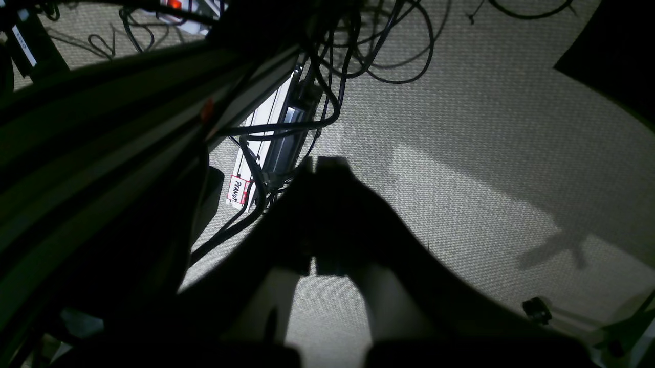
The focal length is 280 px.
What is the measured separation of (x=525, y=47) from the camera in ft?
1.493

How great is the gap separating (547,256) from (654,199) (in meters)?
0.240

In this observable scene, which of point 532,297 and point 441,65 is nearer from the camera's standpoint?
point 441,65

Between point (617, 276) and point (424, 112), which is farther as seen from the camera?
point (617, 276)

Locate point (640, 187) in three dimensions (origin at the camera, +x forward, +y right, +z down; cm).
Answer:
(57.3, 65.0, 0.7)

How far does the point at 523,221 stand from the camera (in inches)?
25.57

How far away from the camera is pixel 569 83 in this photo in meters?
0.478

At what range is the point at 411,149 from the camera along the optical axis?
1.876 ft

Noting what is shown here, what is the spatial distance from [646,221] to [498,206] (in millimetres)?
336

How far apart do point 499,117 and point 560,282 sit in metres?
0.554

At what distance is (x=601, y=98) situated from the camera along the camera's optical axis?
487 millimetres

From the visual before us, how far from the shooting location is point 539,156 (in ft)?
1.823

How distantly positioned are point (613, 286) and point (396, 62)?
859 mm

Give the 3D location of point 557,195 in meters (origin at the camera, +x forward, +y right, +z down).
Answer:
(0.602, 0.494, 0.024)

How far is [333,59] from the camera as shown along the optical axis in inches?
19.40

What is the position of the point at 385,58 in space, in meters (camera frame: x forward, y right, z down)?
(0.483, 0.098, -0.218)

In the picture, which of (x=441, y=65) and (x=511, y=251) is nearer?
(x=441, y=65)

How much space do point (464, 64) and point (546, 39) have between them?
0.412 feet

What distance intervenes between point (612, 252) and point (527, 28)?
2.011ft

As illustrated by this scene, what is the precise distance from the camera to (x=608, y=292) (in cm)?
75.9

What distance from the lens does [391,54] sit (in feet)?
1.577
